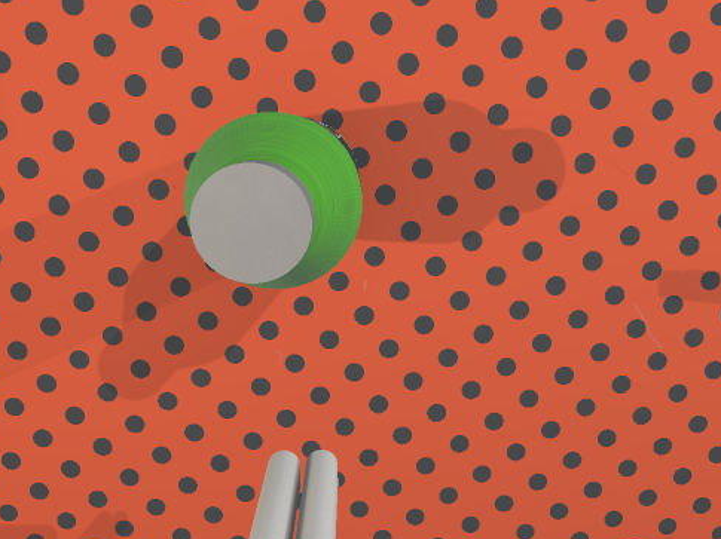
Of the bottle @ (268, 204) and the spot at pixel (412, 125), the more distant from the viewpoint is the spot at pixel (412, 125).
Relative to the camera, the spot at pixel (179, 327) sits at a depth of 323 mm.
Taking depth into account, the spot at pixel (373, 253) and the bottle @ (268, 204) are 161 mm apart.
